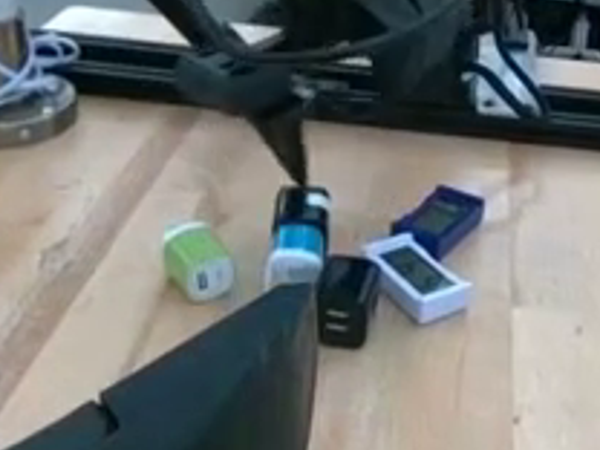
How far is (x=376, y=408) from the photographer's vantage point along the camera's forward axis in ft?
1.494

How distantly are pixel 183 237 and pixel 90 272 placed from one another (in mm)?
61

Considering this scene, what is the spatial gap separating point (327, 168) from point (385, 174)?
40 millimetres

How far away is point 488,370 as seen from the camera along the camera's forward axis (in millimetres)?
477

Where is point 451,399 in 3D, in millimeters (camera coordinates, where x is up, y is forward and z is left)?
(-86, 460, -76)

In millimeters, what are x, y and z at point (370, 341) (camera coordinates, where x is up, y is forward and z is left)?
(-61, 497, -39)

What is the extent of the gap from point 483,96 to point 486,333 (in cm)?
26.6

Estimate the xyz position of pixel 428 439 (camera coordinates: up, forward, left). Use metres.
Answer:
(-0.100, 0.438, -0.061)

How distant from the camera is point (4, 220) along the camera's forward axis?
0.591 m

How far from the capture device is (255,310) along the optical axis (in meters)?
0.100

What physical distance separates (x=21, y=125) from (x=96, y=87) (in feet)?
0.286

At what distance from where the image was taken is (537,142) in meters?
0.699

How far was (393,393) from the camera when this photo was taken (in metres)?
0.463

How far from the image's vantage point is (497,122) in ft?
2.301

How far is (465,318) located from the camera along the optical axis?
20.24 inches

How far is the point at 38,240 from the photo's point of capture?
1.881 feet
